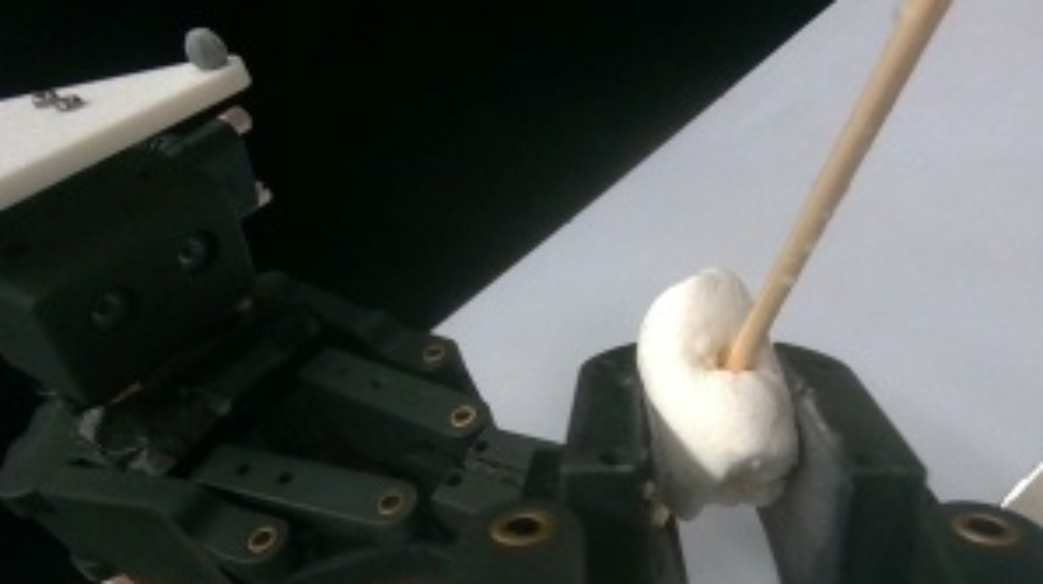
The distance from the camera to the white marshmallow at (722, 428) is 87 millimetres.
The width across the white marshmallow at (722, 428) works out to 16 millimetres.
